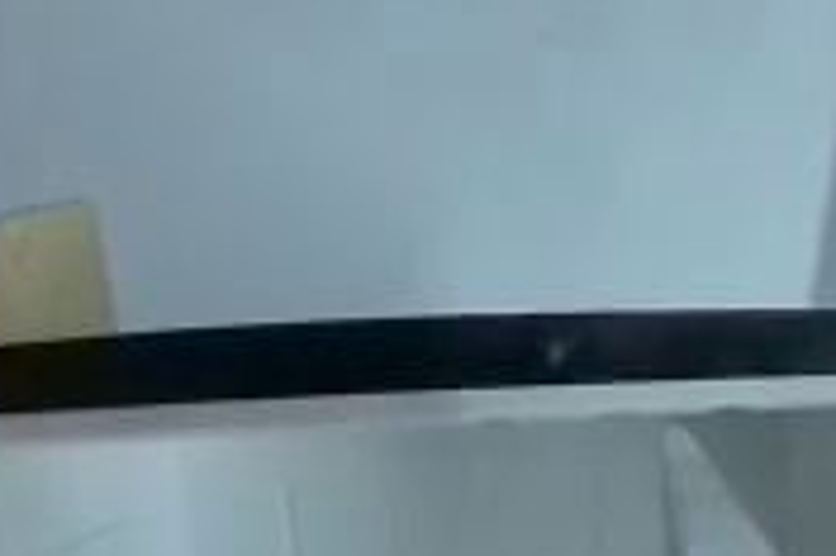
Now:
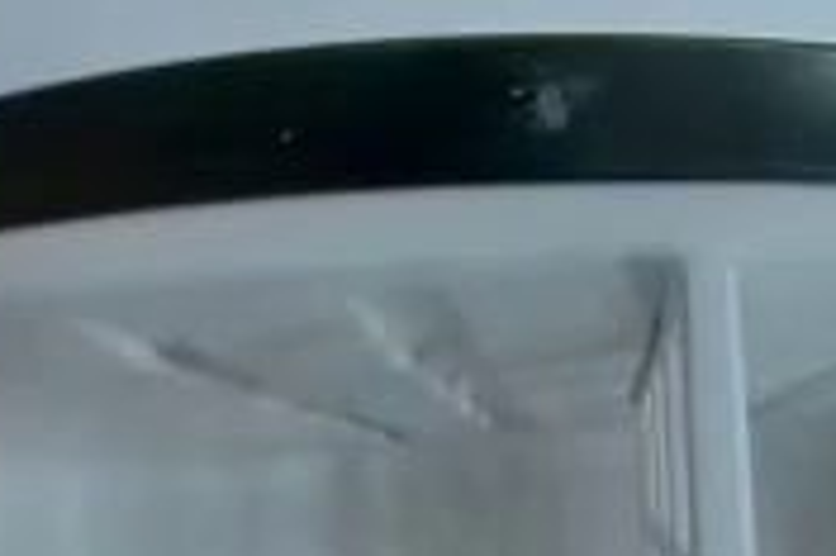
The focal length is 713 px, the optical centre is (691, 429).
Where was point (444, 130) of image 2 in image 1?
[519, 361]
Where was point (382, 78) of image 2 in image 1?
[491, 336]
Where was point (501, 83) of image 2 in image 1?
[541, 339]
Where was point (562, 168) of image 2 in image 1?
[568, 378]
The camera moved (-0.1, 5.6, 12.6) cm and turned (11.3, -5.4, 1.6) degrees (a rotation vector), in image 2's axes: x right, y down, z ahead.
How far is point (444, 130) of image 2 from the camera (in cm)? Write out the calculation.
Match in image 1: (519, 361)
Lens distortion: too large to triangulate
Depth by eye: about 7.6 cm
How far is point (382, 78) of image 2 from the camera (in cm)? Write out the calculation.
Match in image 1: (491, 336)
Lens distortion: too large to triangulate
Depth by eye: about 7.5 cm
